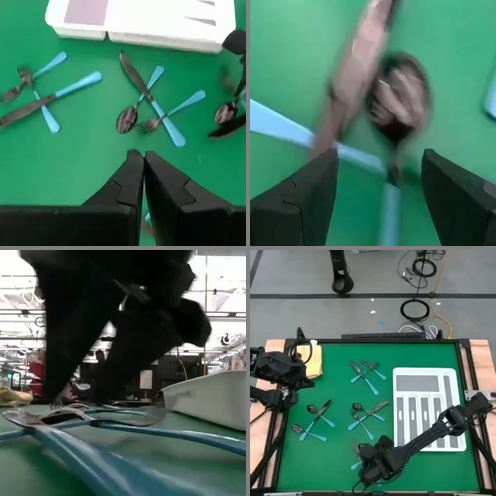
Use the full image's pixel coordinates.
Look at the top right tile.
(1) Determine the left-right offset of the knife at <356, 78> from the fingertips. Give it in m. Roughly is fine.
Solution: Left: 0.01 metres
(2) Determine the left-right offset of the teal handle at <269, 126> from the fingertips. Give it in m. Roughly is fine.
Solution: Left: 0.06 metres
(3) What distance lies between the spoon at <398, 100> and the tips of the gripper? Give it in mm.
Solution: 33 millimetres
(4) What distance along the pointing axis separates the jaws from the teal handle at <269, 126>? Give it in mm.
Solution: 26 millimetres
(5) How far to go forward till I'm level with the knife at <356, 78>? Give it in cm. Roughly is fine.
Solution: 3 centimetres
